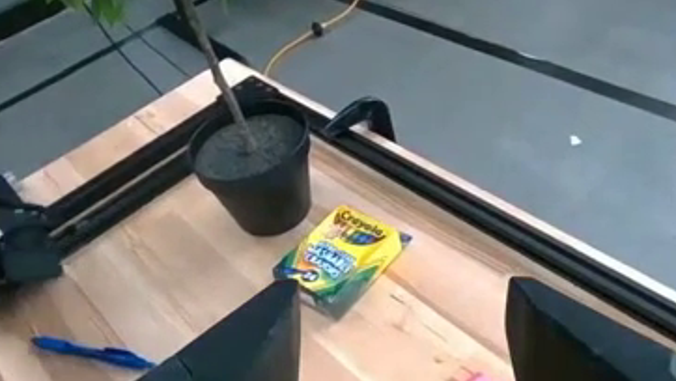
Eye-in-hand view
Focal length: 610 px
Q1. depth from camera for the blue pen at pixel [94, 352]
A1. The camera is 56 centimetres from the blue pen at pixel [94, 352].

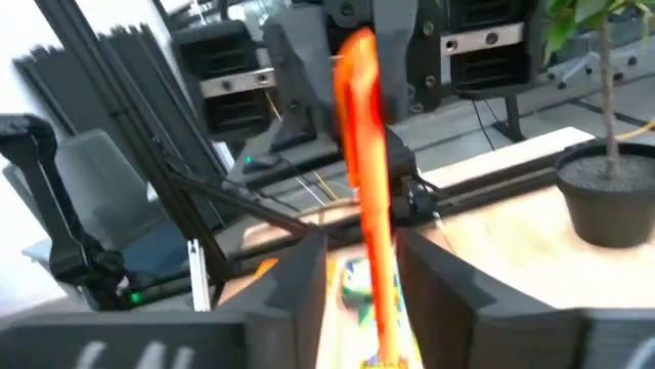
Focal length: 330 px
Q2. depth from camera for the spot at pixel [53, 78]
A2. The camera is 247 centimetres from the spot at pixel [53, 78].

